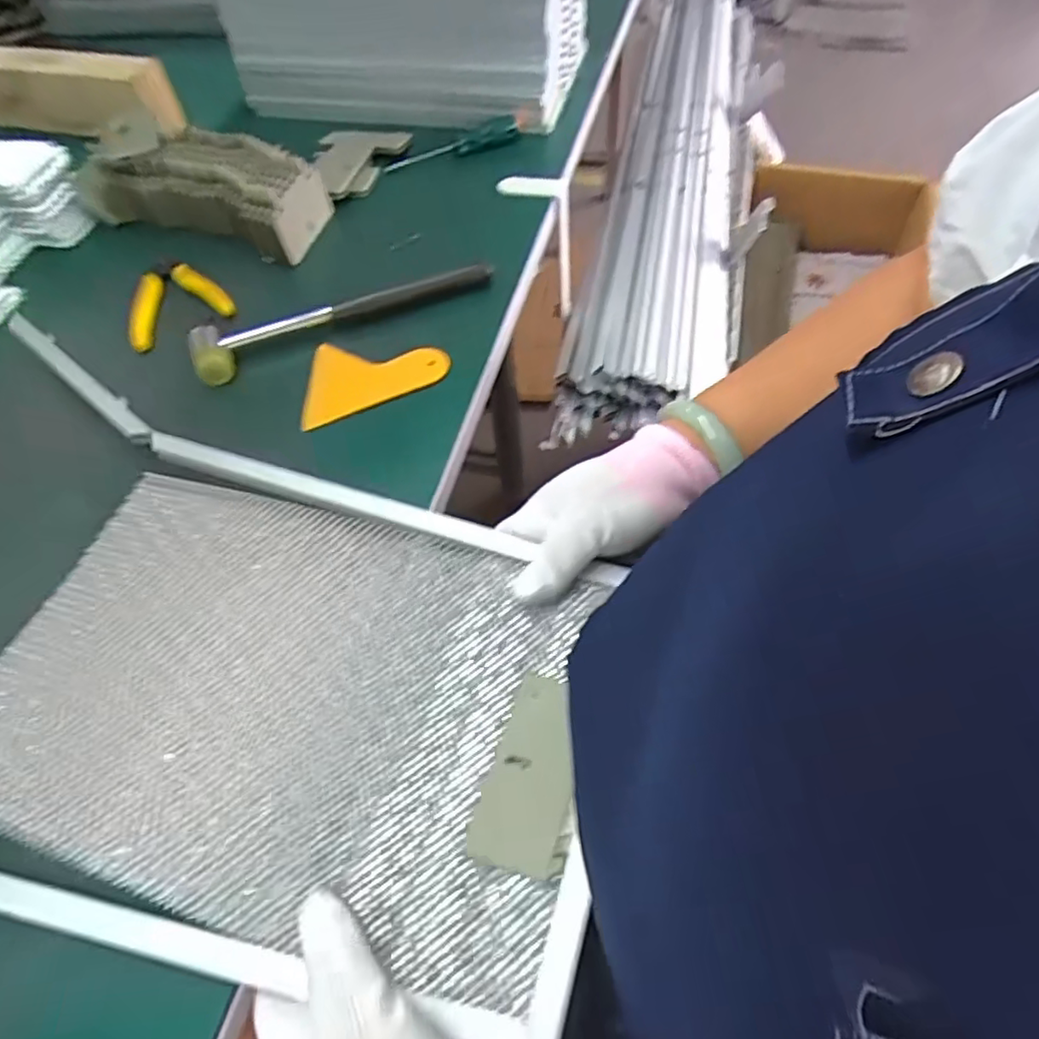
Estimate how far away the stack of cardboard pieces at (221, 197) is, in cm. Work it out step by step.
Edge pixels: (89, 158), (333, 215)
Physical size across the view ≈ 22.6 cm
Apparent size = √((333 - 89)² + (215 - 158)²) = 251 px
Focal length ≈ 640 px
Depth = focal length · physical size / apparent size = 640 · 22.6 / 251 = 57.6 cm
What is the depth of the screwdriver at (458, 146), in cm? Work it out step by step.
Edge pixels: (382, 168), (518, 127)
Physical size across the view ≈ 14.1 cm
Apparent size = √((518 - 382)² + (168 - 127)²) = 142 px
Depth = focal length · physical size / apparent size = 640 · 14.1 / 142 = 63.5 cm
